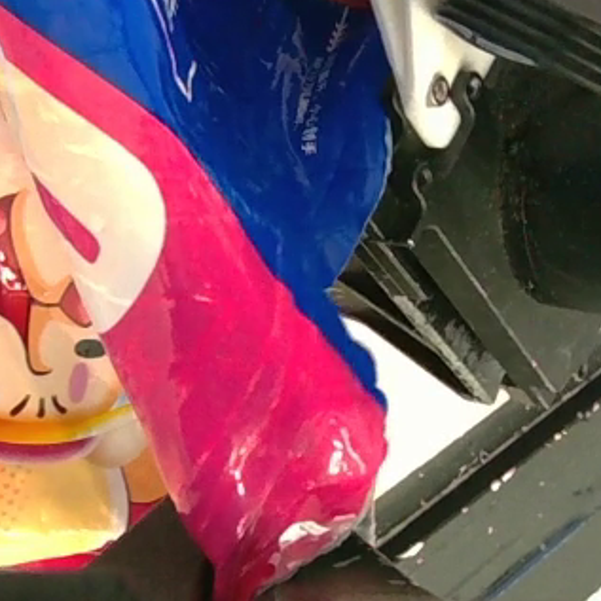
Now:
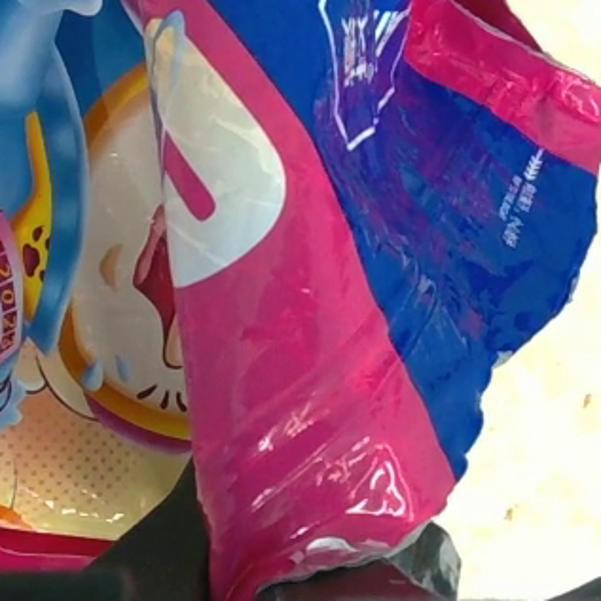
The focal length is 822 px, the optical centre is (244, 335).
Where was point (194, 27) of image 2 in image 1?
moved
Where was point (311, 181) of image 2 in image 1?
moved
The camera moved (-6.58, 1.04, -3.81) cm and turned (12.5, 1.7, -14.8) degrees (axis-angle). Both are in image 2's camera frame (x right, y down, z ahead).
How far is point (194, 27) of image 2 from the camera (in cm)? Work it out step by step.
Same point in image 1: it moved, so can't triangulate
Depth by eye ~ 8.6 cm
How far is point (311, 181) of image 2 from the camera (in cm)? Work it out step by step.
Same point in image 1: it moved, so can't triangulate
Depth by eye ~ 8.7 cm
